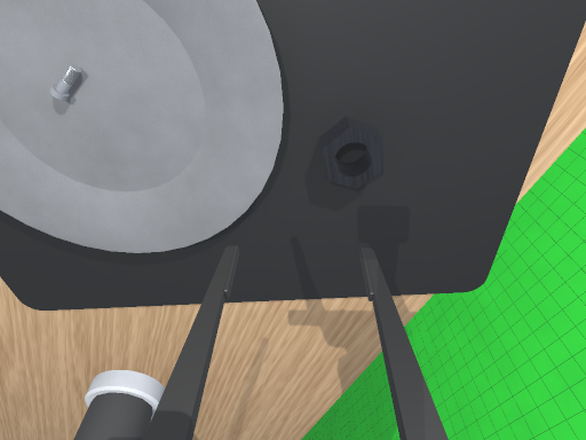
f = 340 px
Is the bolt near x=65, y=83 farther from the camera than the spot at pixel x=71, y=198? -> no
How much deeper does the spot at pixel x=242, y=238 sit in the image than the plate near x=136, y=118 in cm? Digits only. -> 6.5
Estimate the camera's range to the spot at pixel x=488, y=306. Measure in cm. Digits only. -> 51.3
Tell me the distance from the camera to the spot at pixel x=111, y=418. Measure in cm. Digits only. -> 37.3
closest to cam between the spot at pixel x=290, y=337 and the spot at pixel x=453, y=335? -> spot at pixel x=290, y=337
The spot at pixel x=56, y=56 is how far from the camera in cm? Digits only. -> 20.0
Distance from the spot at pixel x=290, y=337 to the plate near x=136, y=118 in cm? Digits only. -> 26.3
